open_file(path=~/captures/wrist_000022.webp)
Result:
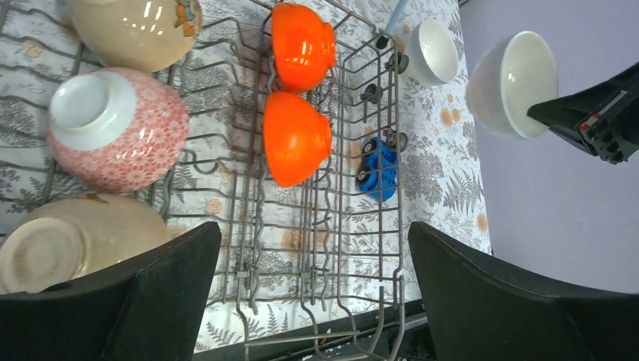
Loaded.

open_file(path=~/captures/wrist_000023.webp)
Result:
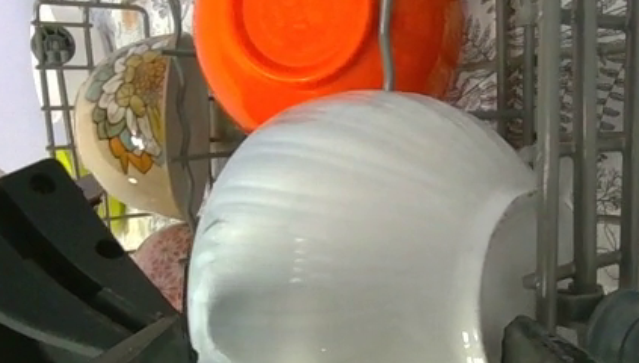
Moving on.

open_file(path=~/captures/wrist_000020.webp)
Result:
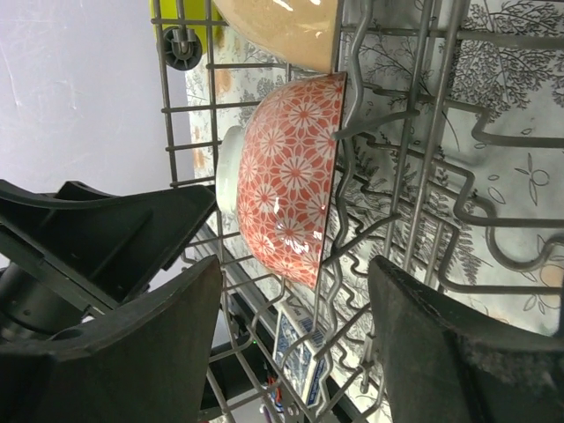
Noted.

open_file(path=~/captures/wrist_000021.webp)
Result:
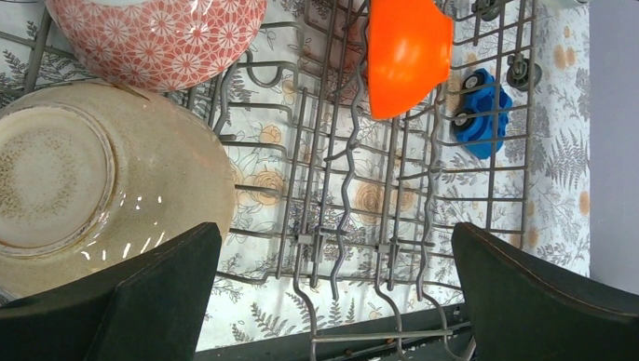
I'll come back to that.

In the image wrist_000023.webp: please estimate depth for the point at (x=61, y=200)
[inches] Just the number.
8.4
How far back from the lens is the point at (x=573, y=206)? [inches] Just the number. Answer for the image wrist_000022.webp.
25.3
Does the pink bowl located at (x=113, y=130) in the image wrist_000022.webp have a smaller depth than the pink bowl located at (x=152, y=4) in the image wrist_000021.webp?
No
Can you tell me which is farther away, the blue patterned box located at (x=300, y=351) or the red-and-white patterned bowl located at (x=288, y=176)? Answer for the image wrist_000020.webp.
blue patterned box
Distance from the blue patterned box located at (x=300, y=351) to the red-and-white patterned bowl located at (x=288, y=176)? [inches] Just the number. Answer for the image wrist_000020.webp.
9.3
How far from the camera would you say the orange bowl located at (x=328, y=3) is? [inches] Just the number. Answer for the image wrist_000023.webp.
8.9
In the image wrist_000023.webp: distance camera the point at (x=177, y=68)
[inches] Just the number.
14.7
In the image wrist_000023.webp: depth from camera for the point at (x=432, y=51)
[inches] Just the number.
9.7
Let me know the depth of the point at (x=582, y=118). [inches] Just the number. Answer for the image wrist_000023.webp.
5.6
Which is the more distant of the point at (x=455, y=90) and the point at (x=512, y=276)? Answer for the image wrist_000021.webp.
point at (x=455, y=90)
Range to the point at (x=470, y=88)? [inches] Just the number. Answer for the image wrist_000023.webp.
11.0
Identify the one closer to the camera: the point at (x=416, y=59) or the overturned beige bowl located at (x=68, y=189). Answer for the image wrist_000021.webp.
overturned beige bowl located at (x=68, y=189)
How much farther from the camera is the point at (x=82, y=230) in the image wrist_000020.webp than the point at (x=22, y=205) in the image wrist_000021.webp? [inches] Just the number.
2.3
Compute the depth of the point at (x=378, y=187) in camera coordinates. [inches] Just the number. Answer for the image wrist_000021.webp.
14.6
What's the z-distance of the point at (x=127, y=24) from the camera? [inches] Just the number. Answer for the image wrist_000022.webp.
10.6
